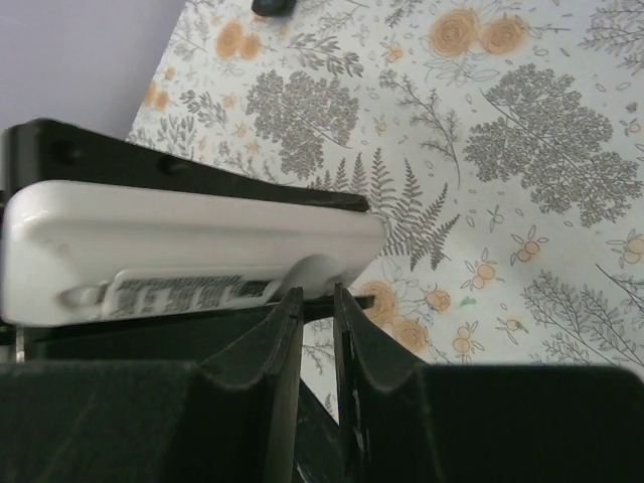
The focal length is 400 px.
estimated depth of the spot at (444, 297) - 0.320 metres
distance from the spot at (444, 297) to the spot at (361, 97) - 0.198 metres
the spot at (21, 211) z-depth - 0.091 metres
true distance the spot at (607, 342) to the spot at (144, 176) - 0.292 metres
further back: the spot at (144, 176) or the spot at (607, 342) - the spot at (607, 342)
the spot at (123, 288) depth from viewpoint - 0.109 metres
closest between the spot at (450, 349) and the spot at (361, 97) - the spot at (450, 349)
